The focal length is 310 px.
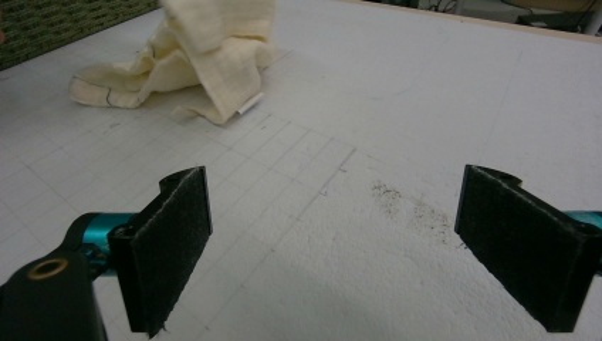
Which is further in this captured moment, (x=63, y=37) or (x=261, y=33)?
(x=63, y=37)

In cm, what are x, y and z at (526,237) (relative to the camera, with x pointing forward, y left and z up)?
(7.2, -5.3, -1.6)

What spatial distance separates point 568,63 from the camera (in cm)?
27.9

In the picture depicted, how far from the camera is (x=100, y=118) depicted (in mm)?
264

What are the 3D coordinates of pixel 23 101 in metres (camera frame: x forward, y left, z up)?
(0.293, 0.265, 0.065)

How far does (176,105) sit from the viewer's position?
10.63 inches

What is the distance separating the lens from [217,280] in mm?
155

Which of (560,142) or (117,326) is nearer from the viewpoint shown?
(117,326)

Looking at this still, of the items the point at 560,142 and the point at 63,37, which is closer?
the point at 560,142

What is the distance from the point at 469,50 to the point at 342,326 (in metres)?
0.296

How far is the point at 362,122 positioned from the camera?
0.237 metres

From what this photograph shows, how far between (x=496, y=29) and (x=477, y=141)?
0.205 meters

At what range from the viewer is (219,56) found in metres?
0.234

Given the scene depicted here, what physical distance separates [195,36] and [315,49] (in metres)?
0.149

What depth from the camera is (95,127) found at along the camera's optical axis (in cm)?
25.5

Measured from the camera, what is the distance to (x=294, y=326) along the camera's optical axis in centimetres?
13.8

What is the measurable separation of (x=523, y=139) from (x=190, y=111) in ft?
0.830
